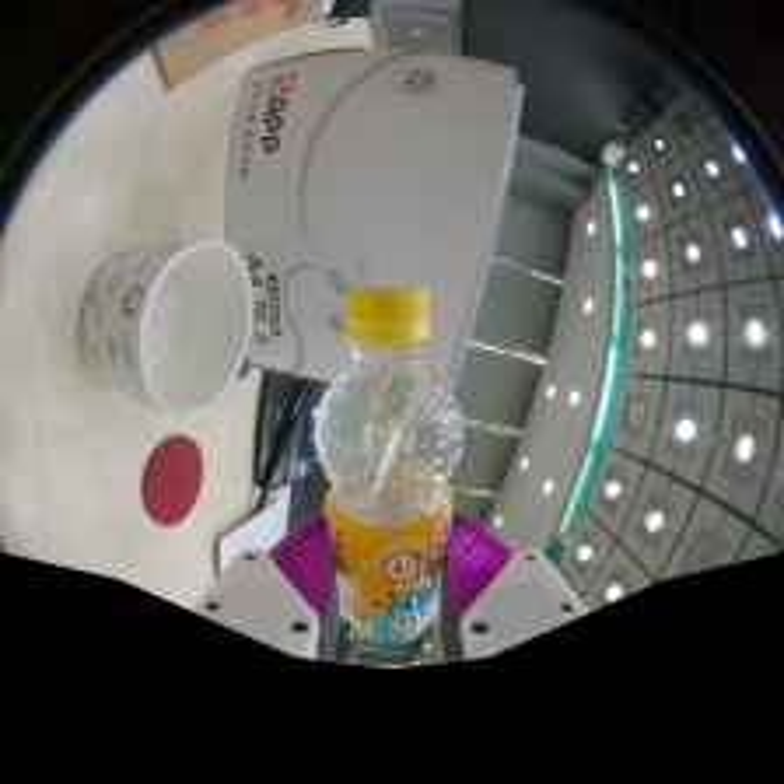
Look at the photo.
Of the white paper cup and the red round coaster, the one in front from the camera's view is the white paper cup.
